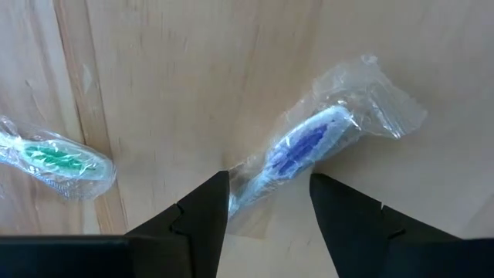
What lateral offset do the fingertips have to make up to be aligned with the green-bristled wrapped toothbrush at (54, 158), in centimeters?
9.3 left
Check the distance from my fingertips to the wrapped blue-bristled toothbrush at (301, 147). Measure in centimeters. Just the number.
2.6
